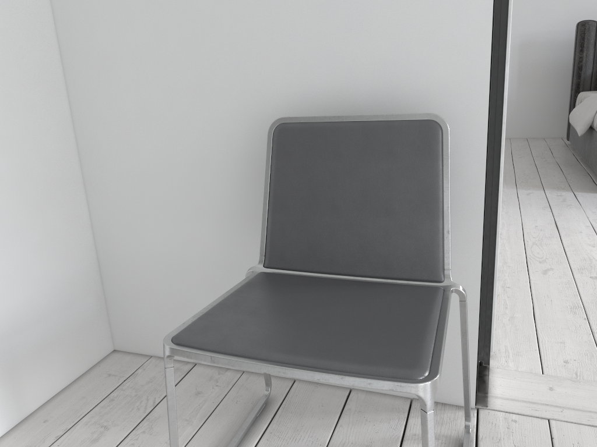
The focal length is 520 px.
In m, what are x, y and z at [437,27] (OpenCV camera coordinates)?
(0.31, -0.43, 1.15)

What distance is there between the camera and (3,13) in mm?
1346

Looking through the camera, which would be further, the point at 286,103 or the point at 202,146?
the point at 202,146

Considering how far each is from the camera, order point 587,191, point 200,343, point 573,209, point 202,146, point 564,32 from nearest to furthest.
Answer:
point 200,343, point 202,146, point 573,209, point 587,191, point 564,32

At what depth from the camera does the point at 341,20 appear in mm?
1221

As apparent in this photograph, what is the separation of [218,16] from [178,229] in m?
0.62

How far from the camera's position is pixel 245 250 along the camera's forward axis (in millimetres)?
1502

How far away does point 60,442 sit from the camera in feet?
4.46

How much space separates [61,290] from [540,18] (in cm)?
549

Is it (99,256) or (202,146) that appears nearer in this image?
(202,146)

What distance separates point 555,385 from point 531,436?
9.6 inches

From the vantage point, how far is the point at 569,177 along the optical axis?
12.6 feet

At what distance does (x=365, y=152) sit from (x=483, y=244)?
48 centimetres

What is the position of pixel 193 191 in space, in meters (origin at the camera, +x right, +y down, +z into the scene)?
(-0.31, -0.09, 1.50)

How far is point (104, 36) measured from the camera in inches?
57.4

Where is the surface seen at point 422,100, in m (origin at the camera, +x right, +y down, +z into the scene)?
(0.29, -0.28, 1.21)

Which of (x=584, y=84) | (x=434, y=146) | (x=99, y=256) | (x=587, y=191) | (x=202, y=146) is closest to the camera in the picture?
(x=434, y=146)

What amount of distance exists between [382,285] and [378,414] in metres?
0.47

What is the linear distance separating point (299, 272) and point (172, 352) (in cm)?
41

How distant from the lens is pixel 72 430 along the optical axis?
1401 mm

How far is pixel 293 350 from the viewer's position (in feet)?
2.81

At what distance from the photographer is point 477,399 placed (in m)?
1.42

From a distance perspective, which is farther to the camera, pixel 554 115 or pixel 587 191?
pixel 554 115
